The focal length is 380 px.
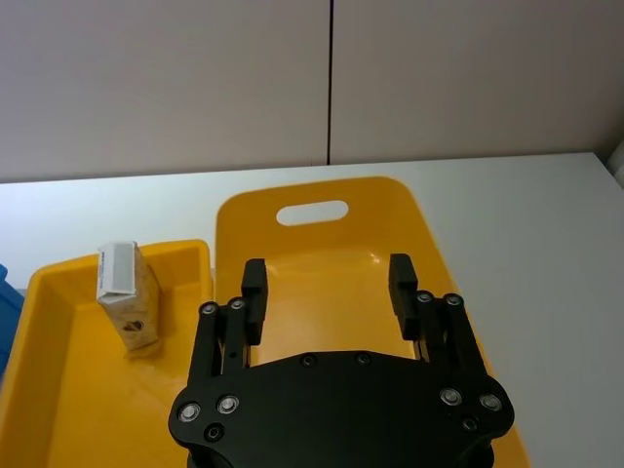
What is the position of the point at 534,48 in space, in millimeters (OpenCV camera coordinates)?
(265, -221, 454)

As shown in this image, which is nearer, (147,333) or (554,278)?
(147,333)

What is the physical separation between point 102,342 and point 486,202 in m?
0.534

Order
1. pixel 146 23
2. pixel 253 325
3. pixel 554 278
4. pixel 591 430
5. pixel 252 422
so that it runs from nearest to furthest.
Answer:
pixel 252 422, pixel 253 325, pixel 591 430, pixel 146 23, pixel 554 278

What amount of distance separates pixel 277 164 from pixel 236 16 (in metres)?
0.229

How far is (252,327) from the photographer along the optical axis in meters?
0.151

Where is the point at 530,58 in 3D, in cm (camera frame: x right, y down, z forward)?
(26.6, -21.4, 46.4)

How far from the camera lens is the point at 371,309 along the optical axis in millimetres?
455

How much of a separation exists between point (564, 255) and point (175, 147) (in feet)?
1.835

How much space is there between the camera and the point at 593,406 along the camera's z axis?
384 mm

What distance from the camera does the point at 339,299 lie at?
46.1 centimetres

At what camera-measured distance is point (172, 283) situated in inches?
17.63

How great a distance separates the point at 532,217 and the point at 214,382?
0.549 metres

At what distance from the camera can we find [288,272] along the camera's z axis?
18.89 inches

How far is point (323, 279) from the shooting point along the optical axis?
0.477 metres

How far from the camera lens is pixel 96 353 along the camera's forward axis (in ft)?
1.340

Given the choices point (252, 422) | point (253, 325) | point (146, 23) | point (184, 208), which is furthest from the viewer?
point (184, 208)

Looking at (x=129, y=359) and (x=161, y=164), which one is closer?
(x=129, y=359)

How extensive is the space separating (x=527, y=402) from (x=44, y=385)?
484 millimetres

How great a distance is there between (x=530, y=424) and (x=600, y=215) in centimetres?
33.6

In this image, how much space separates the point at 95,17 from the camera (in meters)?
0.412

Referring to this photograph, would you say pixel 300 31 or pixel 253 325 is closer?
pixel 253 325

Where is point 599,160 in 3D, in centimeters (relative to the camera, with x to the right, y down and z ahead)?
(47.4, -12.1, 62.8)
